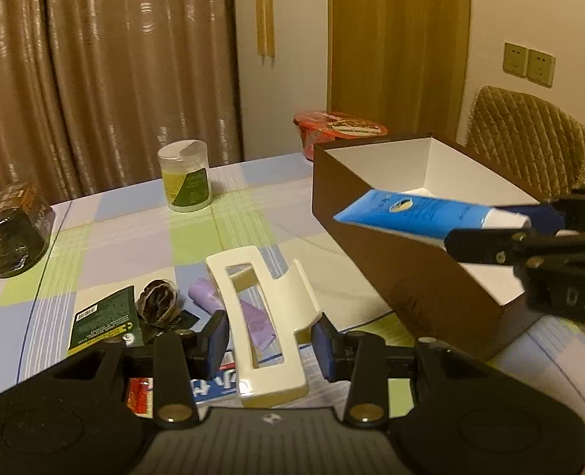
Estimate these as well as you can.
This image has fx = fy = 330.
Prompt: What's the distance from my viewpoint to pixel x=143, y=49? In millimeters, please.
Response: 1130

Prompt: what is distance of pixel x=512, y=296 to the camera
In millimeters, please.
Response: 354

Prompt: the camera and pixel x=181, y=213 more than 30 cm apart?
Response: yes

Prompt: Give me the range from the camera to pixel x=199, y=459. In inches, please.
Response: 1.8

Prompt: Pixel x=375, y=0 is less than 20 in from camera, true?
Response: no

